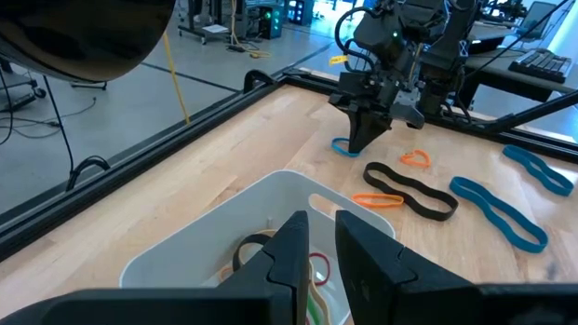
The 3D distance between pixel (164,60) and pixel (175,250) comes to 3662 millimetres.
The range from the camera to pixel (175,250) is 238 millimetres.
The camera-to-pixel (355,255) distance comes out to 81 millimetres.
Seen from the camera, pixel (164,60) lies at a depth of 3424 millimetres.
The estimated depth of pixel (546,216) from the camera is 447 millimetres.
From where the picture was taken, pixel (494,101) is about 1083 millimetres away.
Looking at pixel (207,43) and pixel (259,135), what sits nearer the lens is pixel (259,135).
